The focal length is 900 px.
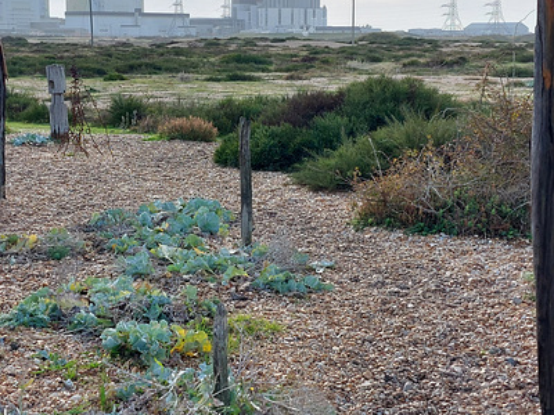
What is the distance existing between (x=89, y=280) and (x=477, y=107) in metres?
7.19

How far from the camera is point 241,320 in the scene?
6005 millimetres

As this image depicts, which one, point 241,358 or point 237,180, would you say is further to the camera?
point 237,180

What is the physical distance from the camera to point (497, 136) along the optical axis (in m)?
9.13

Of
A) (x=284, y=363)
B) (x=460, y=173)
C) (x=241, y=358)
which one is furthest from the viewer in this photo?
(x=460, y=173)

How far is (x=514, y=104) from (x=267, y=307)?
165 inches

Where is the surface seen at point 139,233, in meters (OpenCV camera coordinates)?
(-1.24, 0.23, 8.09)

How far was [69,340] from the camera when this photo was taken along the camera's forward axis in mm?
5488

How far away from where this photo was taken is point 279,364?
5307 mm

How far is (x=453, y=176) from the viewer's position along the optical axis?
29.7 ft

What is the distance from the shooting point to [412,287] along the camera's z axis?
7.19 meters

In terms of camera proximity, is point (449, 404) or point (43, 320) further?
point (43, 320)

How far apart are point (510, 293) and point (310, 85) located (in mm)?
23682

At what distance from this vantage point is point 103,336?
530 centimetres

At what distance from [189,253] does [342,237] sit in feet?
6.90

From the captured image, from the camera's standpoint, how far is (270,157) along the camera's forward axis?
13459 mm

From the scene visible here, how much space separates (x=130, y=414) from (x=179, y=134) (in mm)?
12397

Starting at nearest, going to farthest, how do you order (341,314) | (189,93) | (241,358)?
(241,358) < (341,314) < (189,93)

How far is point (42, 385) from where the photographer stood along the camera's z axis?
15.6 feet

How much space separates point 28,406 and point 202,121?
1257cm

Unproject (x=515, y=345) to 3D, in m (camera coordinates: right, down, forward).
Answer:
(1.48, 0.85, 5.69)

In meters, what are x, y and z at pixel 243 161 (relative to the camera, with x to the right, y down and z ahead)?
(-0.30, -0.41, 7.92)

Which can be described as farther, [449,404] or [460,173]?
[460,173]
